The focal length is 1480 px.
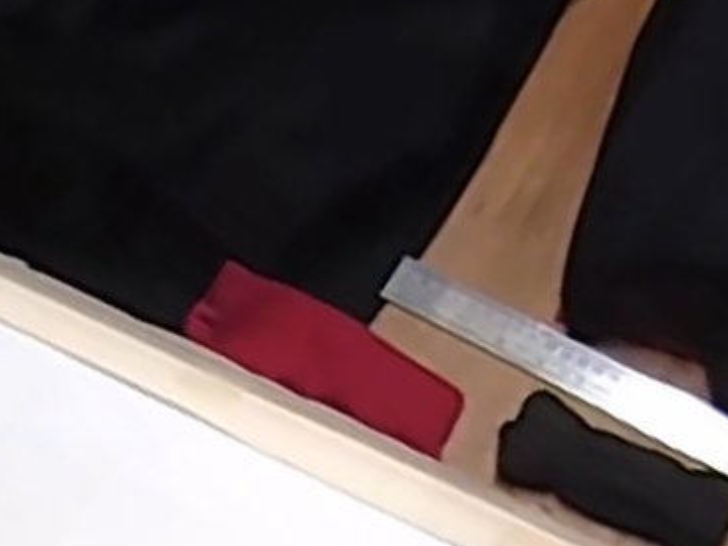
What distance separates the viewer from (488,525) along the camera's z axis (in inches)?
24.02

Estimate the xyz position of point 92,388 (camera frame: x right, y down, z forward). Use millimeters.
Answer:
(-117, 50, 648)

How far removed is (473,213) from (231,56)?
0.211 metres

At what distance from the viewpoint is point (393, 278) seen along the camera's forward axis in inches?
33.39

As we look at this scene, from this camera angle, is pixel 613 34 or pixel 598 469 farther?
pixel 613 34

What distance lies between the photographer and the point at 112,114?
705 mm

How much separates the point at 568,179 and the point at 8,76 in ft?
1.116

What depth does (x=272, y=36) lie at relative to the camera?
0.704 metres

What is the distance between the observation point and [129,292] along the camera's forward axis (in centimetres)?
82.9

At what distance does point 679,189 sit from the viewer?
81.4 cm

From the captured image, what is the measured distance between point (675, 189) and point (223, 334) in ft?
0.856

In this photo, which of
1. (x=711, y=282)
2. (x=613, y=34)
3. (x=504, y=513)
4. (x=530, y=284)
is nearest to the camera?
(x=504, y=513)

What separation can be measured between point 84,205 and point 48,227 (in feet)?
0.075

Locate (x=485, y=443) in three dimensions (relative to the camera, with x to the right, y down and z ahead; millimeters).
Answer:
(66, 92, 794)

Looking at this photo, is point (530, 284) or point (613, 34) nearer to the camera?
point (530, 284)

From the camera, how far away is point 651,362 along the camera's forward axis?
808 millimetres

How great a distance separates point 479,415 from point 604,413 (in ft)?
0.223

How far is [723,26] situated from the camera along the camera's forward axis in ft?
2.791

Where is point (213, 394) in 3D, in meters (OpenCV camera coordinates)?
(-0.065, 0.053, 0.644)

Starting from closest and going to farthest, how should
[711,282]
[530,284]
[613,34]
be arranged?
[711,282]
[530,284]
[613,34]

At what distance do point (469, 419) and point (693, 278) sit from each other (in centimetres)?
14.4

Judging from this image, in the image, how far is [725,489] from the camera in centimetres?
76.6

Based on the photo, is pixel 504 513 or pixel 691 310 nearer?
pixel 504 513
